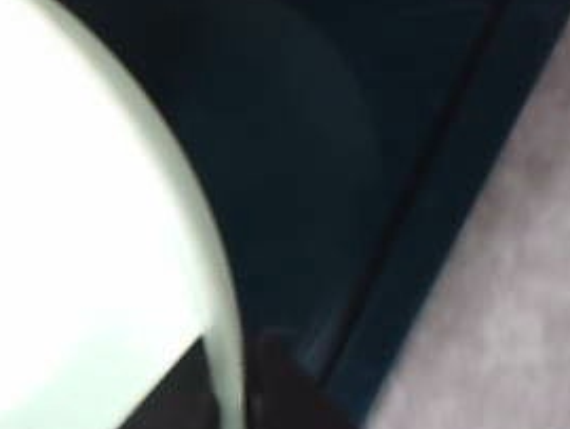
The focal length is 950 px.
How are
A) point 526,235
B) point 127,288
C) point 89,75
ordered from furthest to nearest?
point 526,235, point 127,288, point 89,75

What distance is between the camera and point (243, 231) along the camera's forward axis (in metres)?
0.19

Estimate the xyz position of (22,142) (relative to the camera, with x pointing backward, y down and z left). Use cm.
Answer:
(-14.9, -1.1, 4.2)

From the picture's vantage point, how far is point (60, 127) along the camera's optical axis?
14.4cm

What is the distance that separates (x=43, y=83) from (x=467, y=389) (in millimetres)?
100

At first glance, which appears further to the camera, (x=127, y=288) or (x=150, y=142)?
(x=127, y=288)

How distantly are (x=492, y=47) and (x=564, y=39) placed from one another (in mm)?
14

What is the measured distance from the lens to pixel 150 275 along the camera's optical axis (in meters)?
0.14

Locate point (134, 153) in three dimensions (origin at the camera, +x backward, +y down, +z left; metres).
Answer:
(-0.103, -0.007, 0.016)

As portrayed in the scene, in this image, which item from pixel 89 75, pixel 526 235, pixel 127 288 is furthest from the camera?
pixel 526 235

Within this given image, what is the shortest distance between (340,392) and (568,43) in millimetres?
77

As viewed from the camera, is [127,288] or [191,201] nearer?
[191,201]

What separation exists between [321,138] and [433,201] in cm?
2.4

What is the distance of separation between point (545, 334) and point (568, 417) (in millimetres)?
16

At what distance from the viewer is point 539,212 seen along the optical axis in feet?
0.59

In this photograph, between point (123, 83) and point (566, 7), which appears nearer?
point (123, 83)

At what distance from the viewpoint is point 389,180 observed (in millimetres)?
179

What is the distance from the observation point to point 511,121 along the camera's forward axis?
0.565 feet

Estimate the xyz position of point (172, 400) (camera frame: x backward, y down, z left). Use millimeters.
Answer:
(-106, 20, 12)

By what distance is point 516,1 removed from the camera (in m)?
0.17

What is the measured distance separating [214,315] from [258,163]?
0.255 ft

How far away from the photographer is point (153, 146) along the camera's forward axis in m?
0.10

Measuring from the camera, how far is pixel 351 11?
17.6 centimetres
